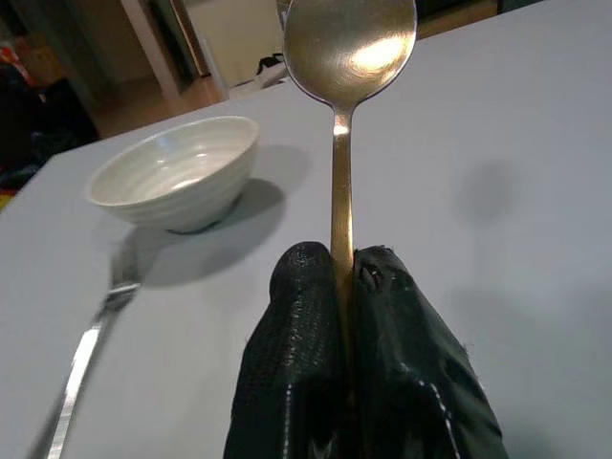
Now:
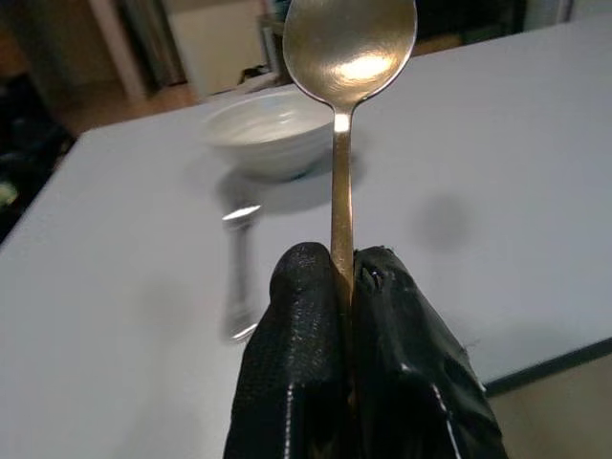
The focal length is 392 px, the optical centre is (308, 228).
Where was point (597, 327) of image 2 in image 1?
out of view
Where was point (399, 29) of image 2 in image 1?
moved
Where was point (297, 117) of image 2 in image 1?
[211, 151]
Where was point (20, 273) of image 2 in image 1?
out of view
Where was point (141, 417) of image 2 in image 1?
out of view
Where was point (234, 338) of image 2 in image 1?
out of view
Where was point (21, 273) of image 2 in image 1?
out of view
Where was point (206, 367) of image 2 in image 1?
out of view
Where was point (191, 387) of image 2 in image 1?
out of view
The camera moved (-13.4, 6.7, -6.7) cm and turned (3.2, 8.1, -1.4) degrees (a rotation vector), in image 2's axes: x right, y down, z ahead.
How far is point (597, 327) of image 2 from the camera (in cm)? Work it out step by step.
Same point in image 1: out of view, so can't triangulate
Depth by eye ~ 21.8 cm
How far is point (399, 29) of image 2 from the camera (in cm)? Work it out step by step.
Same point in image 1: it moved, so can't triangulate
Depth by eye ~ 12.8 cm
